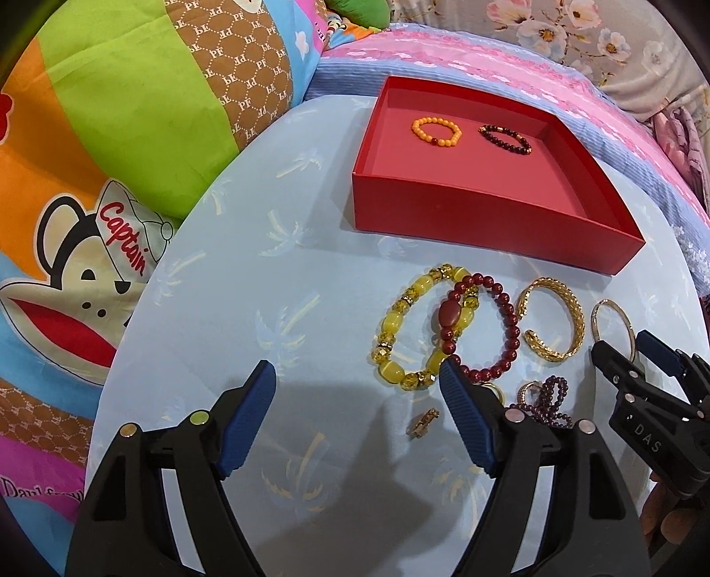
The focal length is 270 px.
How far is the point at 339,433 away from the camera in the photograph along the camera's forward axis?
0.407 ft

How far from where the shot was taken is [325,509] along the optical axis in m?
0.103

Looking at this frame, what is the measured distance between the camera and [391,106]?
0.296 metres

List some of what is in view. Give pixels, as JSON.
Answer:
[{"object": "gold ring", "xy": [530, 391]}, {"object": "purple bead string", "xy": [554, 397]}]

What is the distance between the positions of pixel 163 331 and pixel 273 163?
0.180 m

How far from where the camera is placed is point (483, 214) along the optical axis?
0.150m

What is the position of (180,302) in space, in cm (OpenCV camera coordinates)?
(-12.1, 1.0, 16.2)

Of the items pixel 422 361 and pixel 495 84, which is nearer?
pixel 422 361

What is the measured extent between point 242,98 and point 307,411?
0.308 meters

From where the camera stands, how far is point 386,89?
0.258 m

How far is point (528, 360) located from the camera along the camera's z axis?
13.7 centimetres

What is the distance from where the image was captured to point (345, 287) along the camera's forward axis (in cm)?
16.6

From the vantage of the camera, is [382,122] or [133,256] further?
[382,122]

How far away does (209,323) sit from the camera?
0.155m

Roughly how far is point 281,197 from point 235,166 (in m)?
0.082

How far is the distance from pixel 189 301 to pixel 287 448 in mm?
115

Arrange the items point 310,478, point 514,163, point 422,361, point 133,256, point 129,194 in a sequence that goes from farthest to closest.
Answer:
1. point 514,163
2. point 133,256
3. point 129,194
4. point 422,361
5. point 310,478

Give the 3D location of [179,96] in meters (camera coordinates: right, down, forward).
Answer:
(-0.161, -0.175, 0.164)
